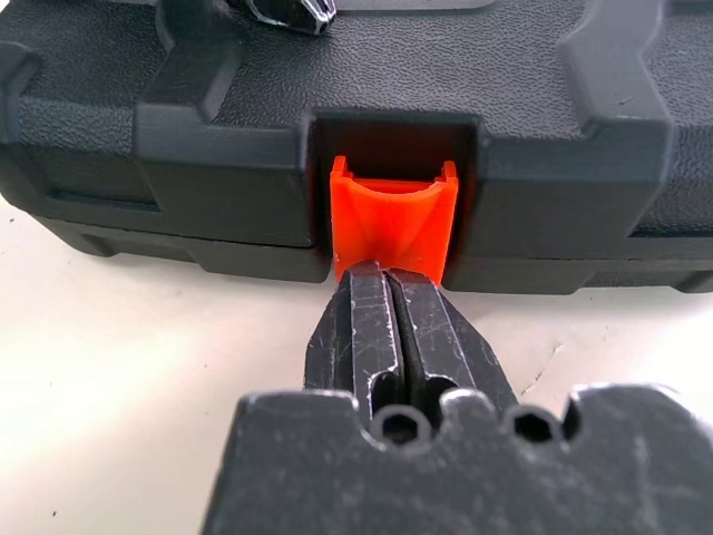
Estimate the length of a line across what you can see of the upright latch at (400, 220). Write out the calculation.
Physical size ≈ 2.7 cm
Edges: (331, 217), (452, 223)
Apparent size = sqrt((452 - 331)^2 + (223 - 217)^2) = 121 px
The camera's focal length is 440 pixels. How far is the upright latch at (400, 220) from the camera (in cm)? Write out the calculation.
Distance from the camera = focal length * physical size / apparent size = 440 * 2.7 / 121 = 9.8 cm
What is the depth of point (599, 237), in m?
0.100
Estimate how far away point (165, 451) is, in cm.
11.9
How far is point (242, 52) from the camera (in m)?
0.106
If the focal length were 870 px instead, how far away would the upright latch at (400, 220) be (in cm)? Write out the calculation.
Distance from the camera = focal length * physical size / apparent size = 870 * 2.7 / 121 = 19.4 cm
